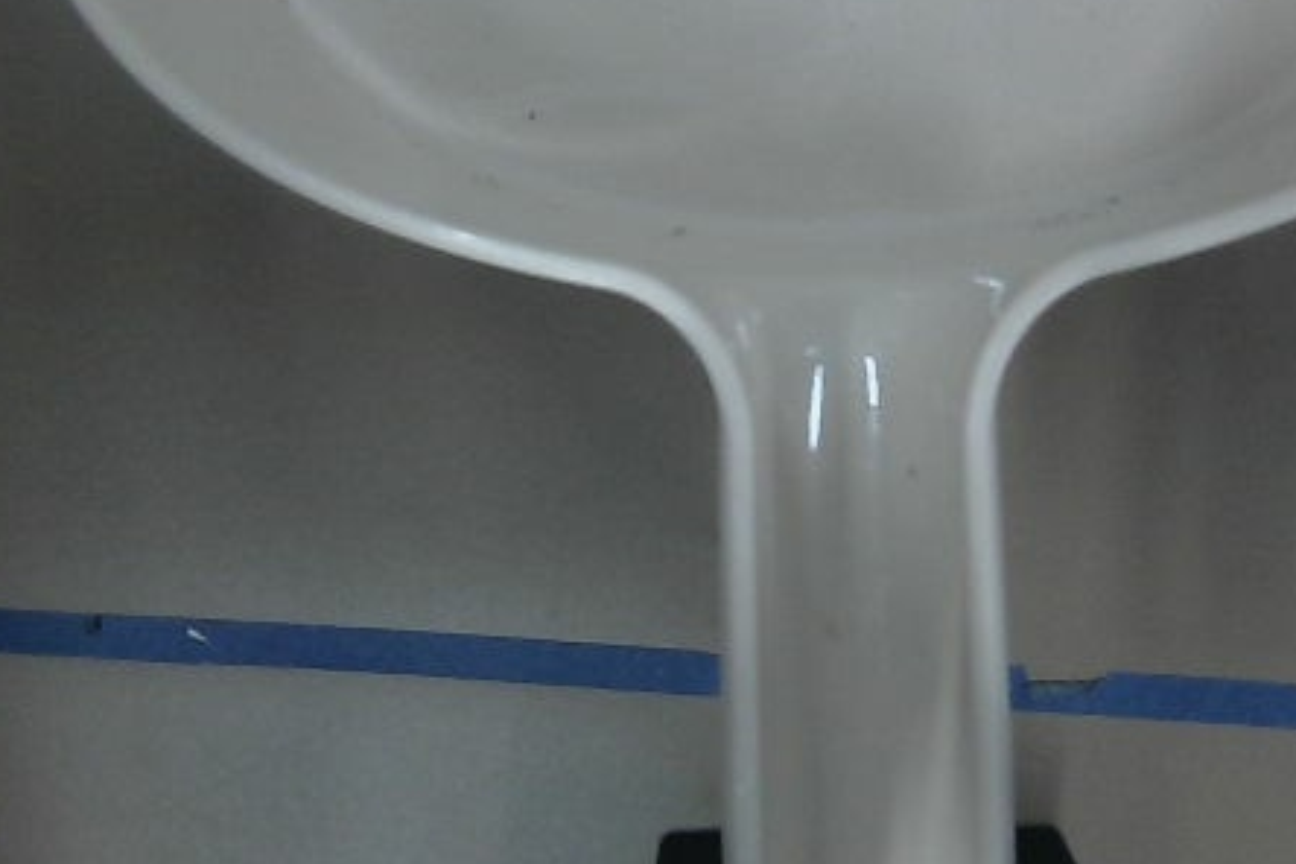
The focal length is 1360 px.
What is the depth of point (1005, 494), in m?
0.266
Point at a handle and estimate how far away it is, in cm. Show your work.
Pixel: (868, 815)
Edges: (727, 708), (1007, 701)
Apparent size = √((1007 - 727)² + (708 - 701)²) = 280 px
Actual size ≈ 3.1 cm
Distance from the camera = focal length · actual size / apparent size = 1360 · 3.1 / 280 = 15.1 cm
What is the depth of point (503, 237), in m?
0.180
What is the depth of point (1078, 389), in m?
0.261
